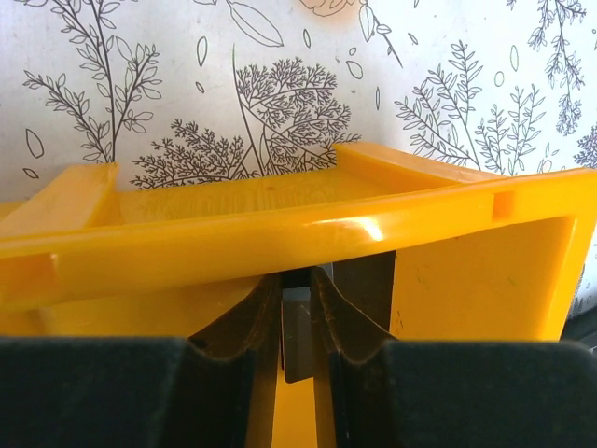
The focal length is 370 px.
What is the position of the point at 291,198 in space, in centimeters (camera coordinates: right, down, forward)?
(-0.2, -0.9, 11.3)

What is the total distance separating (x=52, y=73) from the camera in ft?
0.35

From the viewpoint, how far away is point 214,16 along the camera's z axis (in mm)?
117

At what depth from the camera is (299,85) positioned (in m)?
0.13

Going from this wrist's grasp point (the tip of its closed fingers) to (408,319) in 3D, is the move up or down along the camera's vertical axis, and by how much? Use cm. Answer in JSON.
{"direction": "down", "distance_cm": 1.8}

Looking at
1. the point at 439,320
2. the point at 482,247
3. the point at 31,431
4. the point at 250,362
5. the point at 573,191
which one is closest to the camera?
the point at 31,431

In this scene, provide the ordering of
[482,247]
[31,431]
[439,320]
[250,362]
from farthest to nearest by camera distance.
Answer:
[439,320]
[482,247]
[250,362]
[31,431]

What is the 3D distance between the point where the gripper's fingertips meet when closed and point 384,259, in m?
0.04

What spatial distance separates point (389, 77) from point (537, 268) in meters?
0.09

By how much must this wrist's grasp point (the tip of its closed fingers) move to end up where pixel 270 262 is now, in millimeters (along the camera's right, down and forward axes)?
(-4, -13, -79)

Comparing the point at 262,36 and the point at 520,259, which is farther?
the point at 262,36

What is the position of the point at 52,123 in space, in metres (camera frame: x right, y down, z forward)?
(-0.075, -0.032, 0.111)

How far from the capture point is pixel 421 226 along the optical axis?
0.252ft

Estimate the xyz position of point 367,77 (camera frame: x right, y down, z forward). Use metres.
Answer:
(0.027, -0.058, 0.142)

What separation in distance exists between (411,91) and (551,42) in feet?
0.26

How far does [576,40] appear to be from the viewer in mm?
174

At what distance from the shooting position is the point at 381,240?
7.5 cm

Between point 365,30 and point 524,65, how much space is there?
86 mm

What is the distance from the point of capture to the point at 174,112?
122 mm

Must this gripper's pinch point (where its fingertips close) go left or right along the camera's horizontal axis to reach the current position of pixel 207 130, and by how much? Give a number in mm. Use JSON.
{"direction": "left", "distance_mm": 30}

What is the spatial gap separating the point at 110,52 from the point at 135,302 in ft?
0.28

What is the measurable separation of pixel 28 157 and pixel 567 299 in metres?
0.16

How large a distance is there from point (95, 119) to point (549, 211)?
5.10 inches

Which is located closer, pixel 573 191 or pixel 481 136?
pixel 573 191

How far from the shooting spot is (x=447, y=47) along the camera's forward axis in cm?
15.0

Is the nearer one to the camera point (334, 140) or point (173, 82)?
point (173, 82)

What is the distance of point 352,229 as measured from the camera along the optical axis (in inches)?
2.83
